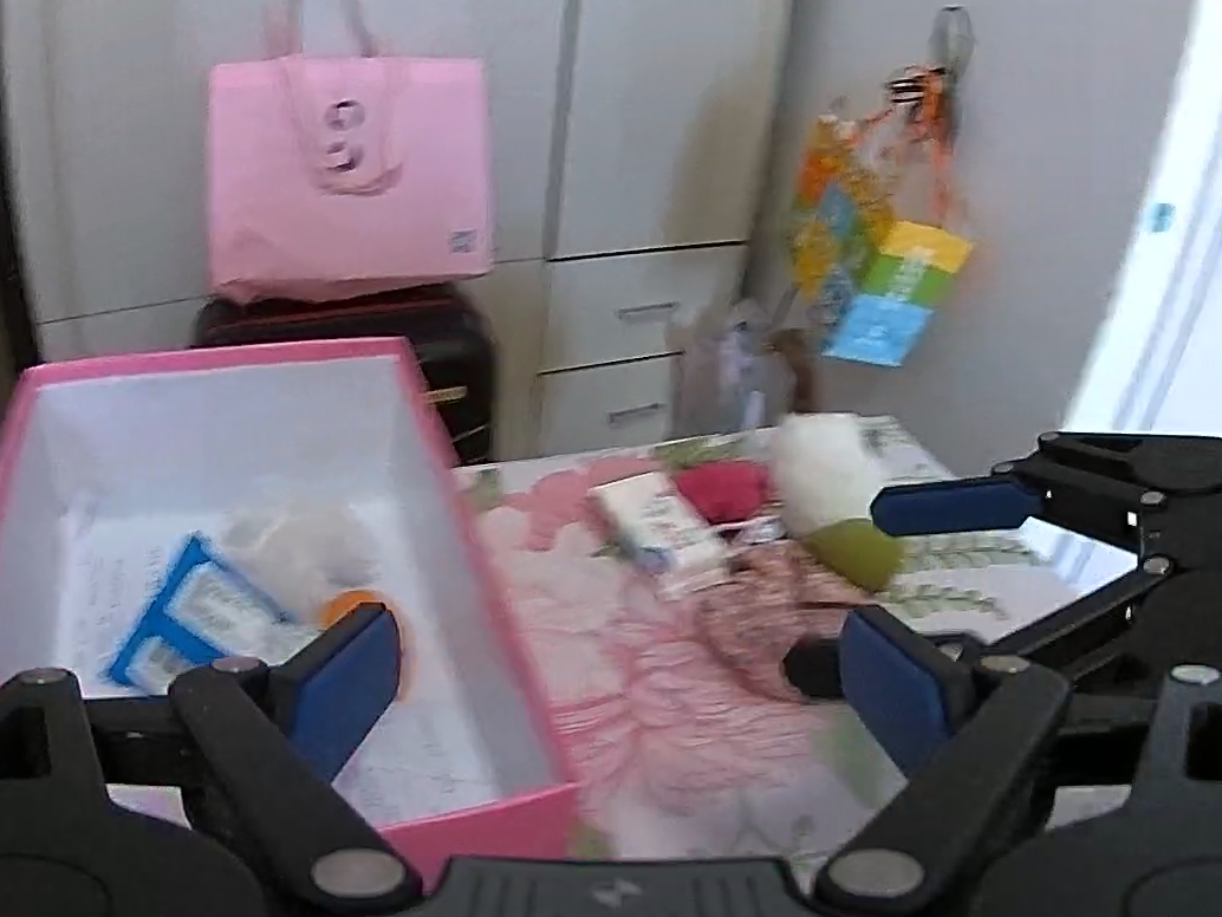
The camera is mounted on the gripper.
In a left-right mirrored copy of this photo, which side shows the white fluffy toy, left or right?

left

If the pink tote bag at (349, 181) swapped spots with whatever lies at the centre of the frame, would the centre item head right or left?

left

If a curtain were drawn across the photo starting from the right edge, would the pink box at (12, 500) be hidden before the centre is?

no

